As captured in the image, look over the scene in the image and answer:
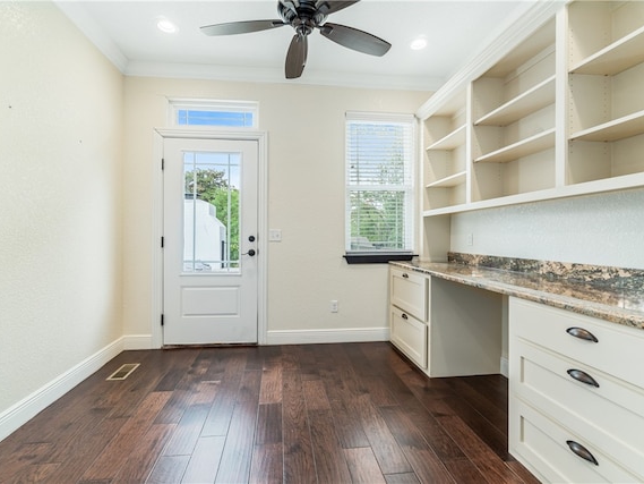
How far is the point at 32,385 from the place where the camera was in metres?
1.87

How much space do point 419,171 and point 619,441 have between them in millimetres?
2666

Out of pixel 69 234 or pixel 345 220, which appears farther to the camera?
pixel 345 220

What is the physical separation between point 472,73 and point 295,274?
91.3 inches

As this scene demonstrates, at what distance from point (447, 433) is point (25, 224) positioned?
2.73 metres

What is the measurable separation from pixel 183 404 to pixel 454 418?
1712 mm

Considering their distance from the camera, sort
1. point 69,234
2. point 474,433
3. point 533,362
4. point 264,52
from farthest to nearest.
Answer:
1. point 264,52
2. point 69,234
3. point 474,433
4. point 533,362

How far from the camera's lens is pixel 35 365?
1.90 metres

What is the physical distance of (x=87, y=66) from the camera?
241 cm

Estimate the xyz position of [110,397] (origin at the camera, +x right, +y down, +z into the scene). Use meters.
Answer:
(-1.46, 1.07, 2.09)

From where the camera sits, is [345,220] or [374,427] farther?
[345,220]

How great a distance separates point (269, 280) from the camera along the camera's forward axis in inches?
123

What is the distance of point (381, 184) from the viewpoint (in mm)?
3317

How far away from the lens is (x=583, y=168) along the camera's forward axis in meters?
1.67

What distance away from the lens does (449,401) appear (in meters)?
2.04

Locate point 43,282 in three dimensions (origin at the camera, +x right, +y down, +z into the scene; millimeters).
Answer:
(-1805, 264, 1960)

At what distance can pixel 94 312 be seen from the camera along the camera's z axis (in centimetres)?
252

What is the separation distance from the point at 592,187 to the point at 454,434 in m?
1.47

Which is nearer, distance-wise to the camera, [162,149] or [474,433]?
[474,433]

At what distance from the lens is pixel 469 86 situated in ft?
7.96

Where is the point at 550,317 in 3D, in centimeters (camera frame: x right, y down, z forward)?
(98, 33, 132)

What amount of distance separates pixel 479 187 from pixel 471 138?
387 millimetres

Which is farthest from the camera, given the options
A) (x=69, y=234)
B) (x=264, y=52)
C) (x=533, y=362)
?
(x=264, y=52)
